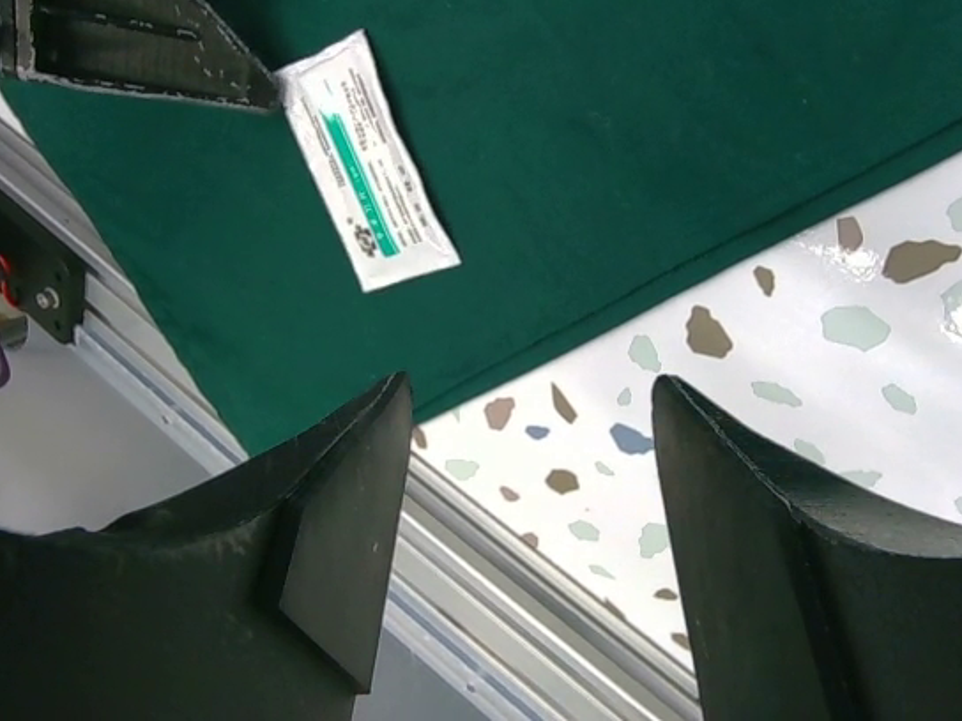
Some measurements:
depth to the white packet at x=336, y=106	0.273m.
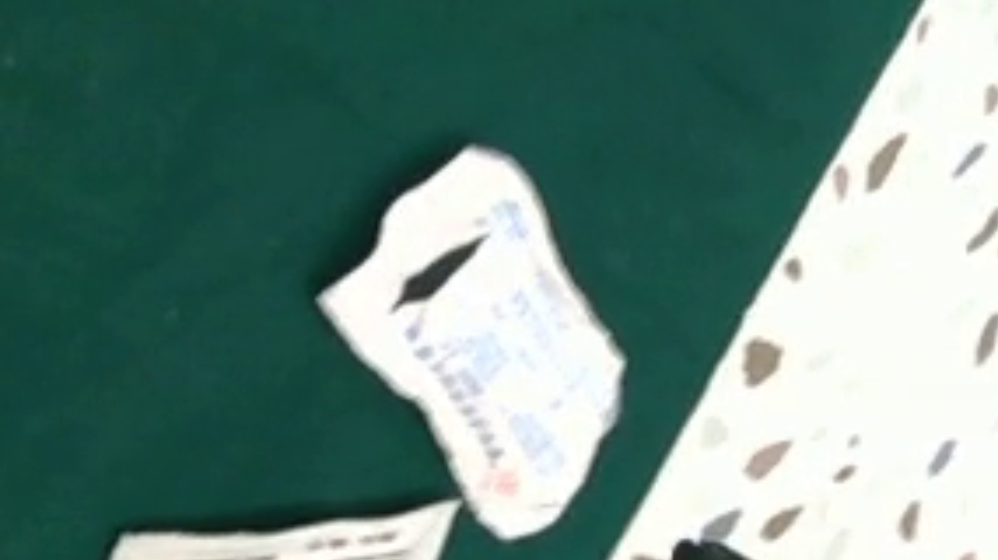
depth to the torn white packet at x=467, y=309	0.300m.
